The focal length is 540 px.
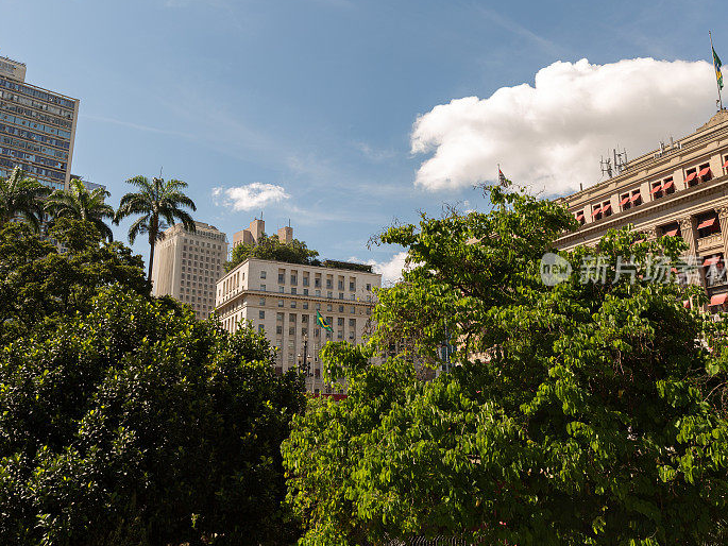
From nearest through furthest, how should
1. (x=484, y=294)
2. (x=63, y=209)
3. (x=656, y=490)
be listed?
(x=656, y=490) → (x=484, y=294) → (x=63, y=209)

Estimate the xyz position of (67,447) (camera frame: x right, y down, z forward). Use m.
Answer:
(-7.18, 4.23, 12.88)

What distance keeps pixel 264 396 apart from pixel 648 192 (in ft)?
129

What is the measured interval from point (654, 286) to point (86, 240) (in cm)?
3236

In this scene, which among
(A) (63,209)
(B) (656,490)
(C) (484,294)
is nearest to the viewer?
(B) (656,490)

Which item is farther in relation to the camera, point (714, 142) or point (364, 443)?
point (714, 142)

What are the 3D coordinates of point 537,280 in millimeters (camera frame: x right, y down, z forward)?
(3995, 185, 12551)

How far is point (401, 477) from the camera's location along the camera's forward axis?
1099cm

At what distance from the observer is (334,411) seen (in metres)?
13.5

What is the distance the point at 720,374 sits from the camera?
36.4ft

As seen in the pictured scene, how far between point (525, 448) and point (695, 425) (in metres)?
2.94

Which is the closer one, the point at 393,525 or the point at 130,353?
the point at 393,525

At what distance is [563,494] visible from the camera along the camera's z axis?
459 inches

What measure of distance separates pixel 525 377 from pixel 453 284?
2.85 metres

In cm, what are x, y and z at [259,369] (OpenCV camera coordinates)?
(-340, 313, 1749)

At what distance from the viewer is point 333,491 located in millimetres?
13256

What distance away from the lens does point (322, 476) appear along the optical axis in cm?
1312

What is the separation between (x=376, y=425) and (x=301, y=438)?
2.14m

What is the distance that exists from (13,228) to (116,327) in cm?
2084

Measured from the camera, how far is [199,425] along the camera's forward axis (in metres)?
15.4

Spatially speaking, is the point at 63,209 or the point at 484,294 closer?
the point at 484,294

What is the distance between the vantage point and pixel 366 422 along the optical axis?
12678 mm

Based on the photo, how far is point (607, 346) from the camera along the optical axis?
1073 cm
